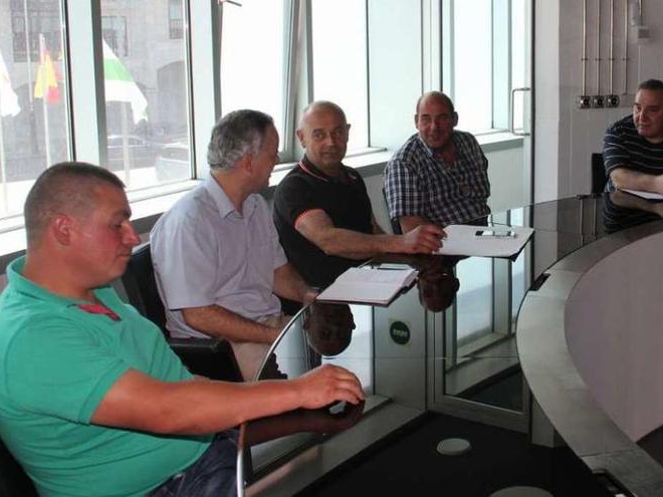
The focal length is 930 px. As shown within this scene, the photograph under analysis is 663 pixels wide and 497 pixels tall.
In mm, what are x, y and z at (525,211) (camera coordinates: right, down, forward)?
(748, -143, 3548)

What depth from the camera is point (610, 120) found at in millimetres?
5544

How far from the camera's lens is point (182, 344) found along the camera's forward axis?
238 cm

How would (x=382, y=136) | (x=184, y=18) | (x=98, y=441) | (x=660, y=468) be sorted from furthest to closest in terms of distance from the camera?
(x=382, y=136) → (x=184, y=18) → (x=98, y=441) → (x=660, y=468)

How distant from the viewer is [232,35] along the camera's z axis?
5.51 metres

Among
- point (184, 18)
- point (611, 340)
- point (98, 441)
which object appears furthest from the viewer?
point (184, 18)

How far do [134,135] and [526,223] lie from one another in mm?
2436

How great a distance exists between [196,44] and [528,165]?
2.12m

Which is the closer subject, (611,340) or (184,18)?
(611,340)

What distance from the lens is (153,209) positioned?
462cm

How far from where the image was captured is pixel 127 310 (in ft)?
6.18

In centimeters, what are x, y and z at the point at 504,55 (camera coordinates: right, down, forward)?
(157, -175, 836)

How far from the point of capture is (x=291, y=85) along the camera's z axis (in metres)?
6.08

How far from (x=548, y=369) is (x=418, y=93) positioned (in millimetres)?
5413

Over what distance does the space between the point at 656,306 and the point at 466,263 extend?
609 millimetres

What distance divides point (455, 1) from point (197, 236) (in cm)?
567

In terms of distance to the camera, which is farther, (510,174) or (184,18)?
(510,174)

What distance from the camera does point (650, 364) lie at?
108 inches

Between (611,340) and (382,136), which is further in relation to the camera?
(382,136)

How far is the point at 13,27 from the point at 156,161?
1.17 meters

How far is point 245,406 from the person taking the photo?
1532 millimetres

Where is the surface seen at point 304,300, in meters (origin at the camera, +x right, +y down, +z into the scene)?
(-0.09, 0.17, 3.05)

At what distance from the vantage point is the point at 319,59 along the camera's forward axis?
21.4 feet
